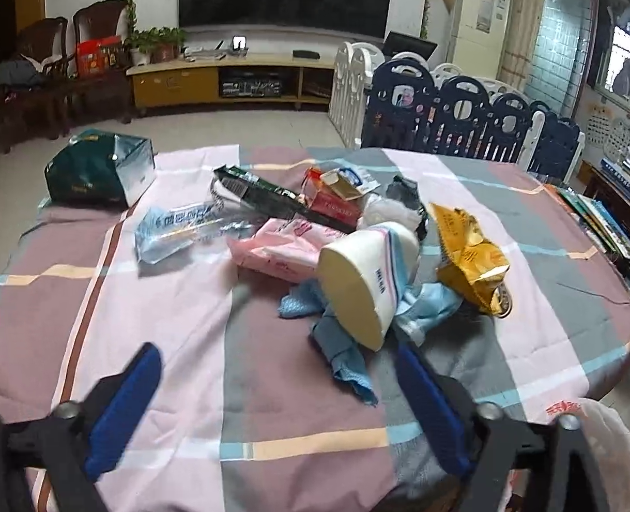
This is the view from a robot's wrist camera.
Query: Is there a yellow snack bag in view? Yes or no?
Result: yes
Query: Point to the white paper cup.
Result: x=363, y=284
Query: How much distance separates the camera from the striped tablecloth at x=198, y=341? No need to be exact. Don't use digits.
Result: twenty-four centimetres
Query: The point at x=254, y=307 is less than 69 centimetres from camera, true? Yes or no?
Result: yes
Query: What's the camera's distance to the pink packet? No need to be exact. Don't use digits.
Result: twenty-eight centimetres
